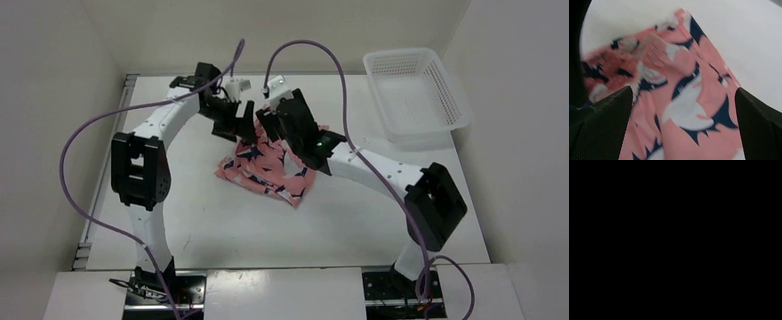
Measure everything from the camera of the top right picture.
Prompt: Forward gap along the gripper's axis between gripper tips and the shorts @ (681, 127)? Measure in centimeters. Reply in plain English.
Response: Something like 6.0 cm.

